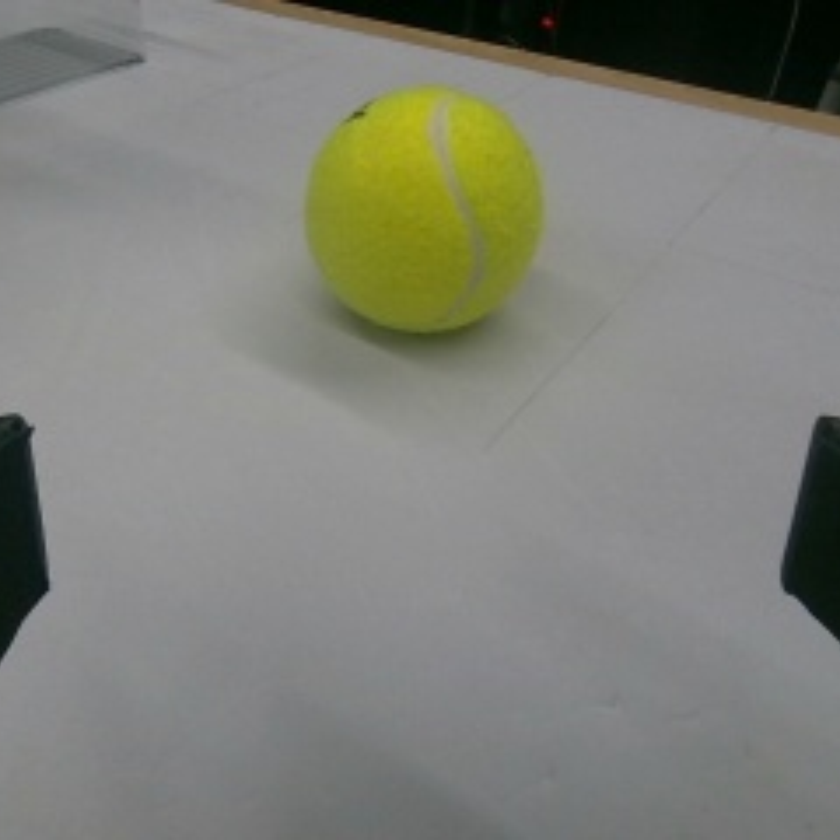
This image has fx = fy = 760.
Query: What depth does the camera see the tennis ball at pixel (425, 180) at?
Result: 7.2 inches
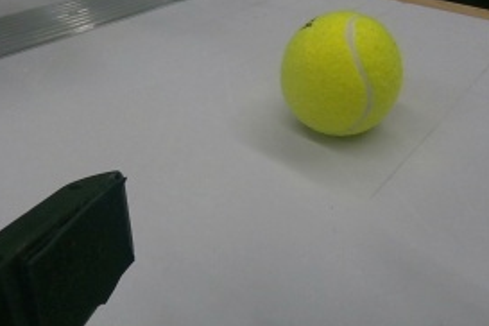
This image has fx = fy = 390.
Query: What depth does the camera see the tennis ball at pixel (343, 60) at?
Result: 7.2 inches
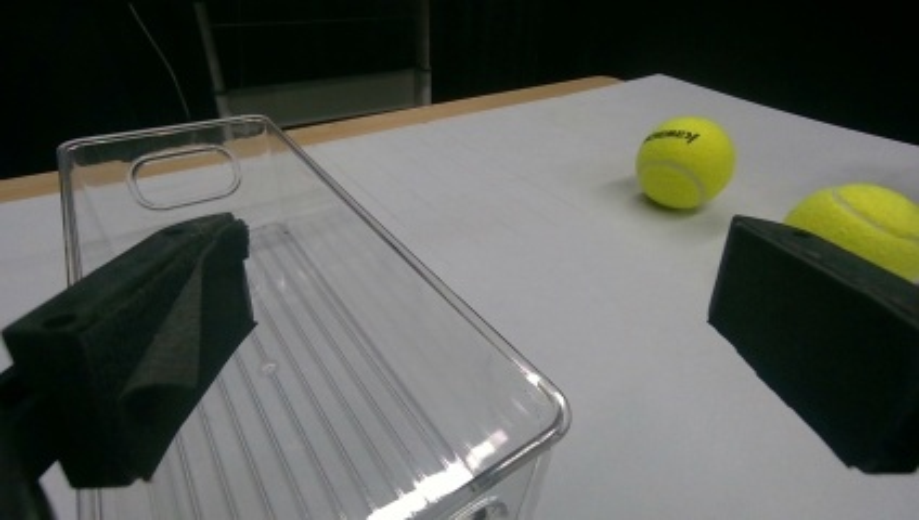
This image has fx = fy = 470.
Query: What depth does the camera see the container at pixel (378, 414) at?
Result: 7.5 inches
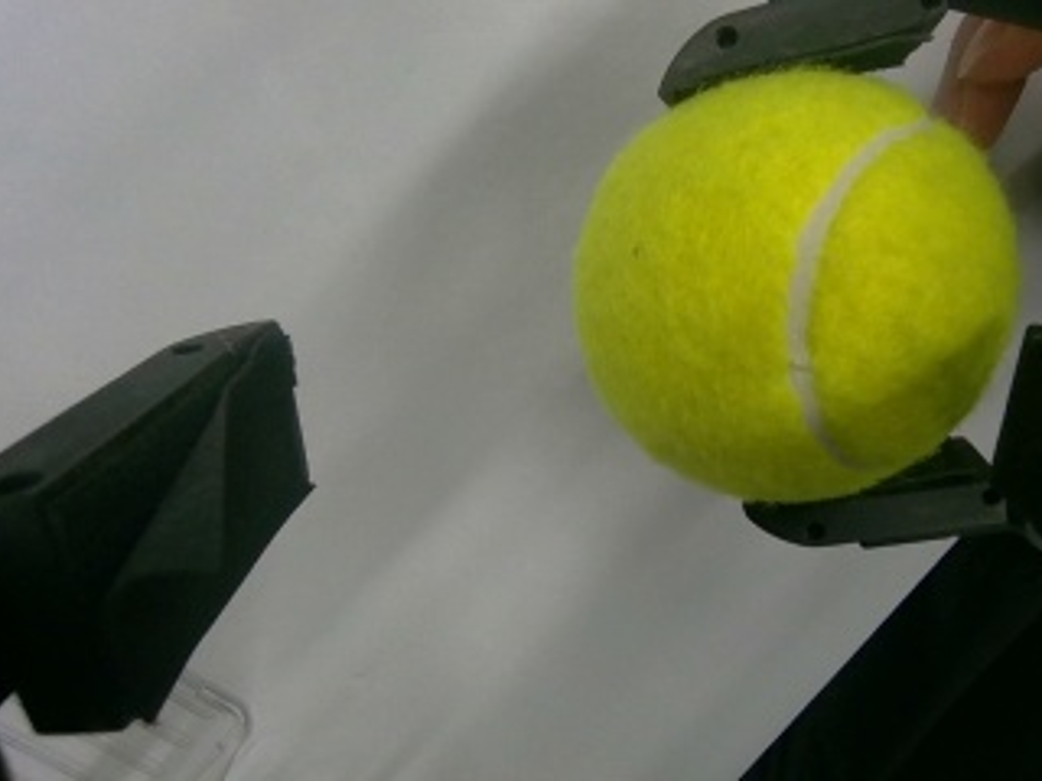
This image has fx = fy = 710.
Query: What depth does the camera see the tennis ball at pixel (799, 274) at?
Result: 3.4 inches
